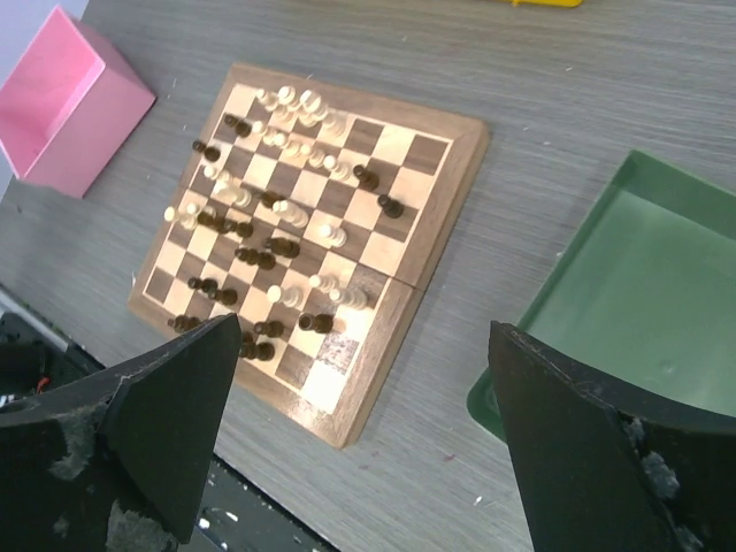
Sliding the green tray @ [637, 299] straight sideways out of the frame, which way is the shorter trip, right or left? Right.
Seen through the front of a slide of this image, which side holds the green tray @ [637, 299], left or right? Right.
